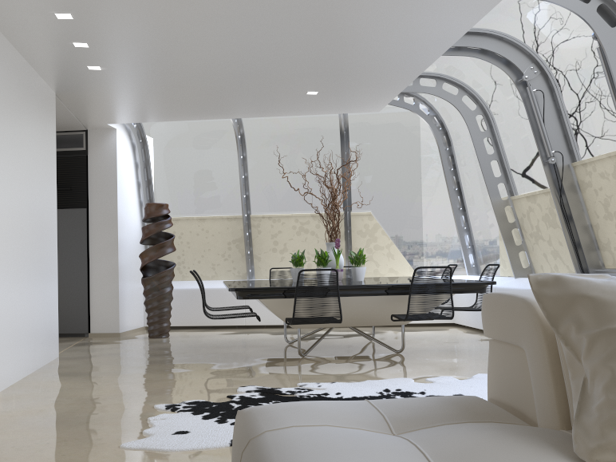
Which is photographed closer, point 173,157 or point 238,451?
point 238,451

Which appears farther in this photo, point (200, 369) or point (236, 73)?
point (236, 73)

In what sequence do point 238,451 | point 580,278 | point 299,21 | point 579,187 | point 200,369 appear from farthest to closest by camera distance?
point 579,187, point 200,369, point 299,21, point 238,451, point 580,278

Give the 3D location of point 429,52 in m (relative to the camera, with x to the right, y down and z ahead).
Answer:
(1.13, -1.66, 6.62)

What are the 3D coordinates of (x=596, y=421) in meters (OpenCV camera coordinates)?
(0.70, 0.46, 1.71)

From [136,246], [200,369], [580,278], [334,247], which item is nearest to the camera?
[580,278]

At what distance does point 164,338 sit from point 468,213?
473cm

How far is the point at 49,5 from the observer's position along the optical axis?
17.2ft

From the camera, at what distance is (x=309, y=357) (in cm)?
725

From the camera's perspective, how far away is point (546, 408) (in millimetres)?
2088

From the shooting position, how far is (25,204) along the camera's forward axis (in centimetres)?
648

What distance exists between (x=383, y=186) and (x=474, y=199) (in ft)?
4.47

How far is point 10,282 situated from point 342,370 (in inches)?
116

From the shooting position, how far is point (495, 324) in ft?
8.03

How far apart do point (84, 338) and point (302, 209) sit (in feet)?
12.1

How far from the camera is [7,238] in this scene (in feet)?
19.2

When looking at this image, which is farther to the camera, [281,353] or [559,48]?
[281,353]

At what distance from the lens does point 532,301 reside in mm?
2222

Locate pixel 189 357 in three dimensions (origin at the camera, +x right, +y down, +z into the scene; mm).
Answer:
(-1242, 1330, 7388)

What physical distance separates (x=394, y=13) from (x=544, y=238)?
3825mm

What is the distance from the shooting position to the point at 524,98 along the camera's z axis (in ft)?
23.8

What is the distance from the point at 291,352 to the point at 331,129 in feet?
13.0

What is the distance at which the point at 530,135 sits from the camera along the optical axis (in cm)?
798
